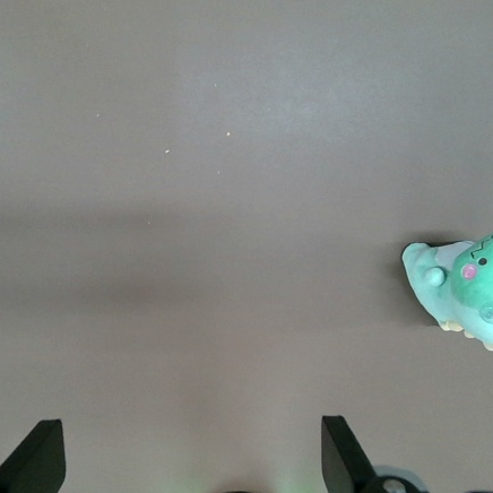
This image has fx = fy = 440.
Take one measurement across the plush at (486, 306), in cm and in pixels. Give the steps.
Real span ~ 12.4 cm
Endpoints: (478, 242), (492, 350)
Span in pixels = sqrt((492 - 478)**2 + (350 - 242)**2) = 109 px
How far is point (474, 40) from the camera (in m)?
0.535
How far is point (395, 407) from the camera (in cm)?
66.9
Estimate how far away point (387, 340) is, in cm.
63.9
